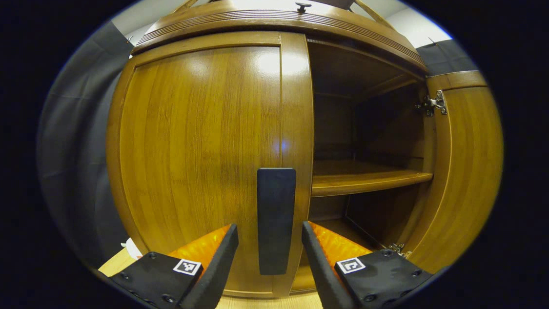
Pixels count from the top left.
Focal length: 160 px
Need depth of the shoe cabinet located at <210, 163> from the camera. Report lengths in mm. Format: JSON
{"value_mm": 152}
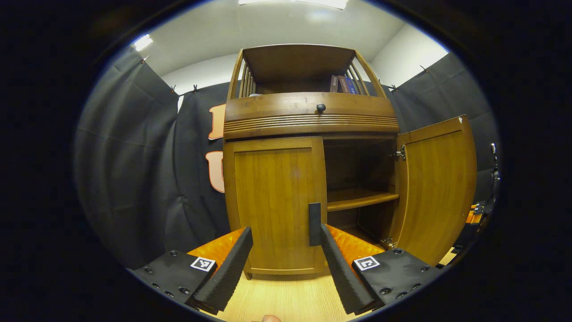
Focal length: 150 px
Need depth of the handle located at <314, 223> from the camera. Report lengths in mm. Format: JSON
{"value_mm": 313}
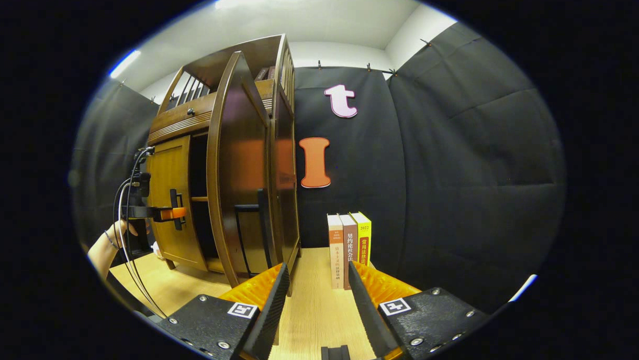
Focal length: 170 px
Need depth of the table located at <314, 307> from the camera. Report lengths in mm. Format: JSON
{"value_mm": 373}
